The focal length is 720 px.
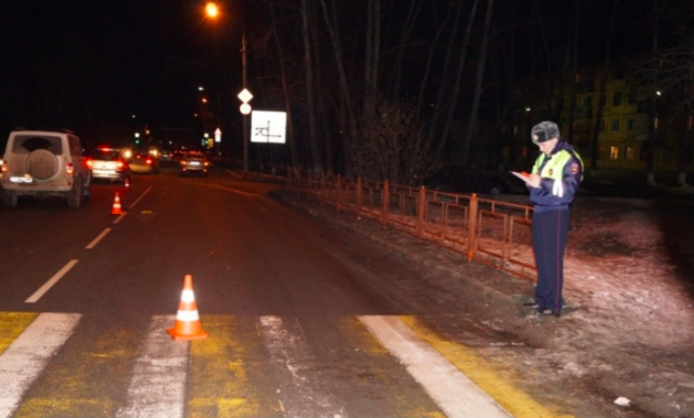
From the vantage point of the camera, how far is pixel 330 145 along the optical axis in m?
37.9

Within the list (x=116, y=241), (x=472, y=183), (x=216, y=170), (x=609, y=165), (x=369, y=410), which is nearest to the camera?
(x=369, y=410)

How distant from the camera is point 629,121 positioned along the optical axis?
73250mm

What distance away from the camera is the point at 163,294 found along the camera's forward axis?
934 cm

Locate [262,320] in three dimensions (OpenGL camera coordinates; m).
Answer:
(-0.95, -1.25, -8.09)

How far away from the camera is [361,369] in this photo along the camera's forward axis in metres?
6.36

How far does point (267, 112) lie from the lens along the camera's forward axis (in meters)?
37.3

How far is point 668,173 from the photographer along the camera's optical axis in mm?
65250

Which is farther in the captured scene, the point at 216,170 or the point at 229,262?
the point at 216,170

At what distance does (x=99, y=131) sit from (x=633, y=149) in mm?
55495

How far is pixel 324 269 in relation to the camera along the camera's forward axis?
1173 cm

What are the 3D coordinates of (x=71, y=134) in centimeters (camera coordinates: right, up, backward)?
(-785, 213, -2052)

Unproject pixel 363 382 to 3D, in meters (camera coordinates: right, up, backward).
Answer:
(0.14, -1.44, -5.99)

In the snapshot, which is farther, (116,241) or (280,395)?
(116,241)

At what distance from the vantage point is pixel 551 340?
298 inches

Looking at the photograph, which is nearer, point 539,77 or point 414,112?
point 414,112

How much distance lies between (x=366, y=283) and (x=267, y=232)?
244 inches

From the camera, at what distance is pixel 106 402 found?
531cm

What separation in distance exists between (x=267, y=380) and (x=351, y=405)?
2.80ft

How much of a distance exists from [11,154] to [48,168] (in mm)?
972

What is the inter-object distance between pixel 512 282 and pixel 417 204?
186 inches

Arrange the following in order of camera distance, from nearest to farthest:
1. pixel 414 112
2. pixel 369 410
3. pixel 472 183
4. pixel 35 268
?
pixel 369 410 < pixel 35 268 < pixel 414 112 < pixel 472 183

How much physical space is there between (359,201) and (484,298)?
9.77 metres
